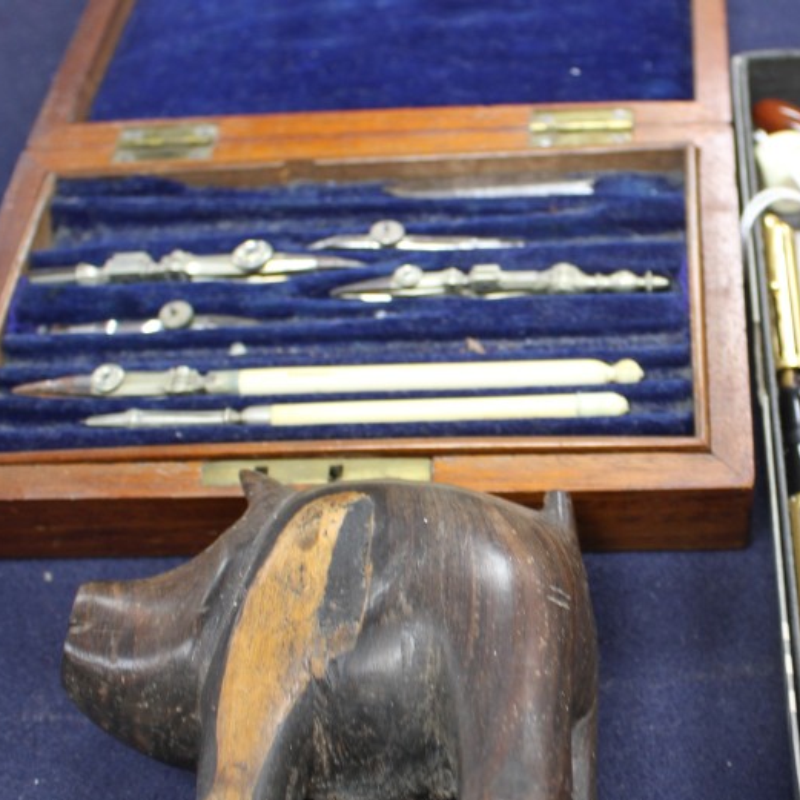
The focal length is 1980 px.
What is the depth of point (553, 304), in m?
0.471
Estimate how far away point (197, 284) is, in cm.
48.3
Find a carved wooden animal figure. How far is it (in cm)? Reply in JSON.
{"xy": [363, 704], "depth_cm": 36.5}
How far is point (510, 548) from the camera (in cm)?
37.2
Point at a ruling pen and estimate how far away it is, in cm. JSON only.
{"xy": [337, 376], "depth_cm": 46.0}
